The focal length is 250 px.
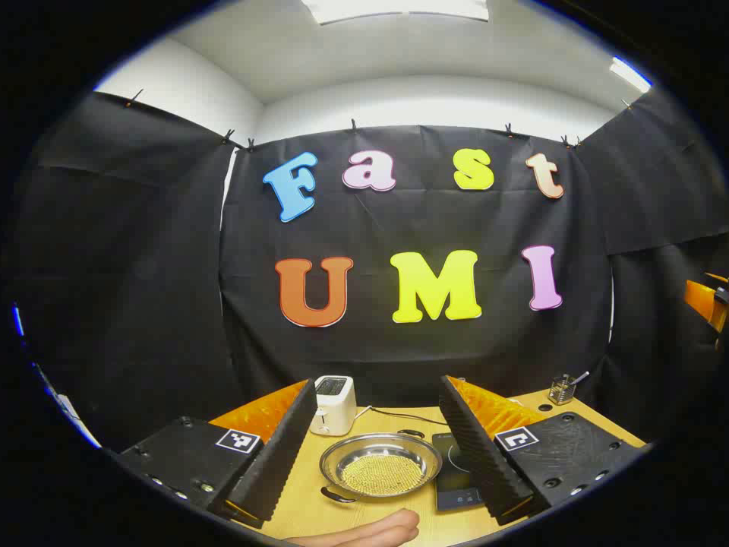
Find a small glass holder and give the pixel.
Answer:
(561, 389)

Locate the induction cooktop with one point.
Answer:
[456,470]

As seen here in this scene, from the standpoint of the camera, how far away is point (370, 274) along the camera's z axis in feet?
3.045

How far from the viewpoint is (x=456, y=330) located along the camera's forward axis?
0.841 metres

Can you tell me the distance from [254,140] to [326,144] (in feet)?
2.435

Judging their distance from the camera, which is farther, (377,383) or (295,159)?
(295,159)

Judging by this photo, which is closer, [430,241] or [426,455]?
[426,455]

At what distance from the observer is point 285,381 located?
0.875 meters

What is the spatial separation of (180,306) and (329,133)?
1.127 m

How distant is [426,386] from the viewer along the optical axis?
2.641 feet

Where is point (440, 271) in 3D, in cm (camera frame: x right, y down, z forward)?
(29.1, -0.9, 90.3)

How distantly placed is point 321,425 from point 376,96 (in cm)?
207.6

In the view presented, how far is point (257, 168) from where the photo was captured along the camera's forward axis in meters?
1.055

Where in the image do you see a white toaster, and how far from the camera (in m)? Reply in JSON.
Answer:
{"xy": [333, 406], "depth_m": 0.544}

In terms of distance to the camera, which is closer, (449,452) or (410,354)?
(449,452)

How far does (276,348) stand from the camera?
90.0 centimetres

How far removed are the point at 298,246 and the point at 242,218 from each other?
0.342 m

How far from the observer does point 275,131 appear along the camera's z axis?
1.337m

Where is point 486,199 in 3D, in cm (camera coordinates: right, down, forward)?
(52.2, -37.0, 91.4)

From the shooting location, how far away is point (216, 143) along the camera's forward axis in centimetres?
95.1

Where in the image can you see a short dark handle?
[336,496]

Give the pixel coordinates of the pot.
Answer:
(382,464)

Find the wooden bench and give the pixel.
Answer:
(307, 510)
